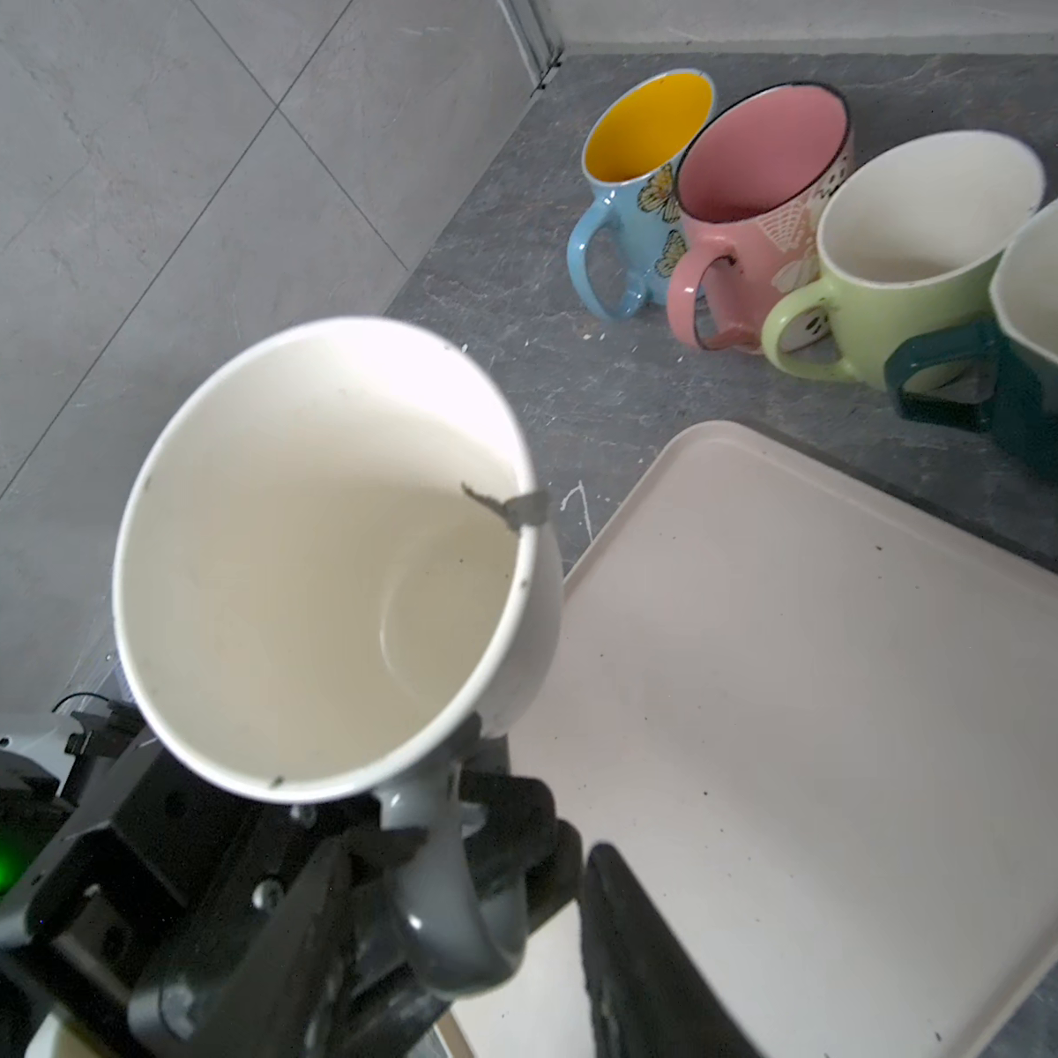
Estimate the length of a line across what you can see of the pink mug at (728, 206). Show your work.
True size ≈ 7.9 cm
Endpoints: (678, 190), (814, 233)
Apparent size = √((814 − 678)² + (233 − 190)²) = 143 px
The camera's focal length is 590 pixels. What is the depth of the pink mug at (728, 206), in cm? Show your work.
Distance = focal length × true size ÷ apparent size = 590 × 7.9 ÷ 143 = 32.6 cm
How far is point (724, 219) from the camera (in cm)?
36.5
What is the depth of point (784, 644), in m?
0.330
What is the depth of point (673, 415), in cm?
42.1
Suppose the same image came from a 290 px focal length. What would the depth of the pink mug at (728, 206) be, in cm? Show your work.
Distance = focal length × true size ÷ apparent size = 290 × 7.9 ÷ 143 = 16.0 cm
